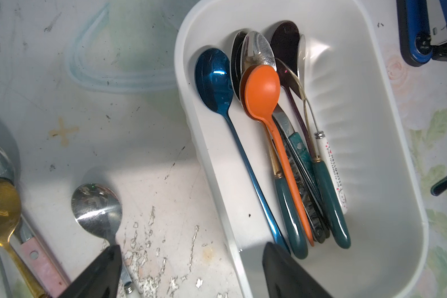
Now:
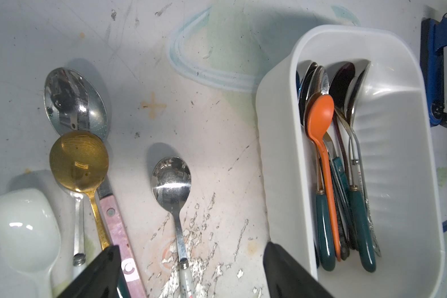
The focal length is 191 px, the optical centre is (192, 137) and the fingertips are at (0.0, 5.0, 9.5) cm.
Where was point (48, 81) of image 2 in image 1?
out of view
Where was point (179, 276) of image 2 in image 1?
out of view
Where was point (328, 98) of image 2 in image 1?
[266, 69]
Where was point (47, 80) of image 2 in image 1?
out of view
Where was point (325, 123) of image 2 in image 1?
[269, 98]
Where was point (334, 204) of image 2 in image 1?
[297, 187]
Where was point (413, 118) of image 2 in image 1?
[369, 73]
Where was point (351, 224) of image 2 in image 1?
[321, 203]
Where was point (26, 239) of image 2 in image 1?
out of view
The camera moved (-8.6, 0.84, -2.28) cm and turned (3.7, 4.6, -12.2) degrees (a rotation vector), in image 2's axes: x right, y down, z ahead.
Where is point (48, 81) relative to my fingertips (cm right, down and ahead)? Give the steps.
Same point in image 1: out of view, so can't triangulate
Estimated depth ≈ 14.0 cm
Right of the camera ≈ -10.6 cm
Down from the camera ≈ -3.8 cm
Offset = (right, down, depth) − fingertips = (-10.6, -3.8, 14.0) − (0.0, 5.0, 9.5) = (-10.6, -8.8, 4.5) cm
Between the fingers? no
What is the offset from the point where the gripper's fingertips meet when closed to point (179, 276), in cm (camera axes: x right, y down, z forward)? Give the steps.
Same point in image 1: out of view, so can't triangulate
Estimated depth ≈ 18.1 cm
Right of the camera ≈ -1.3 cm
Down from the camera ≈ 12.3 cm
Offset = (right, down, depth) − fingertips = (-1.3, 12.3, 18.1) − (0.0, 5.0, 9.5) = (-1.3, 7.3, 8.6) cm
Between the fingers? no
